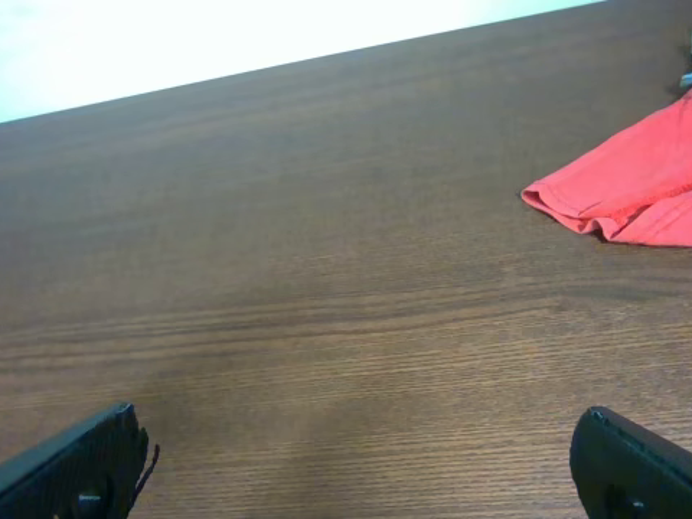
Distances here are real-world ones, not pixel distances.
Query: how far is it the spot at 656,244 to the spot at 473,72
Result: The distance is about 0.274 m.
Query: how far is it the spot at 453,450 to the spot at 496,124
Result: The distance is about 0.285 m.
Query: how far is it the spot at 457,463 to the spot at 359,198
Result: The distance is about 0.212 m.
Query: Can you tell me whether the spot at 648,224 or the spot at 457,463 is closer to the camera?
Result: Should be the spot at 457,463.
